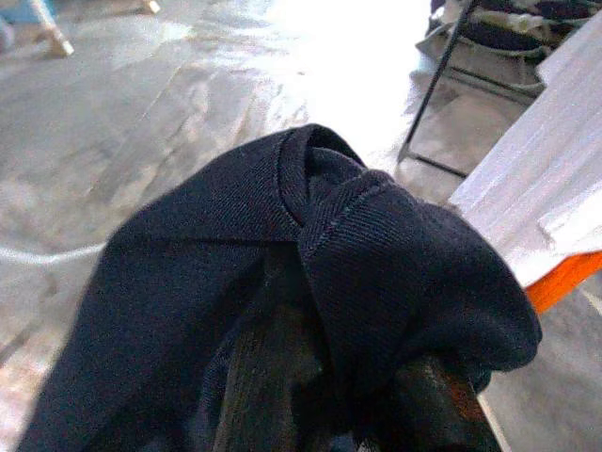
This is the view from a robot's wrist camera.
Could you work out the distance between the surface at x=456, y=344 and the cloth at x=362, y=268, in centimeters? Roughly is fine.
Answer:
2 cm
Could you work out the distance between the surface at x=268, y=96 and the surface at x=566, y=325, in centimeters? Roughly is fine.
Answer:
117 cm
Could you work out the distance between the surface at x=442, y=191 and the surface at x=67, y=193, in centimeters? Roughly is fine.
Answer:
109 cm
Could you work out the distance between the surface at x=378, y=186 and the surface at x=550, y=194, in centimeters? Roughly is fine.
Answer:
78 cm
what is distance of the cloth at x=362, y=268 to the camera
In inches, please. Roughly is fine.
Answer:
2 in
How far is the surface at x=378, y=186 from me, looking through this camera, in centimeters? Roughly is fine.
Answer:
6 cm
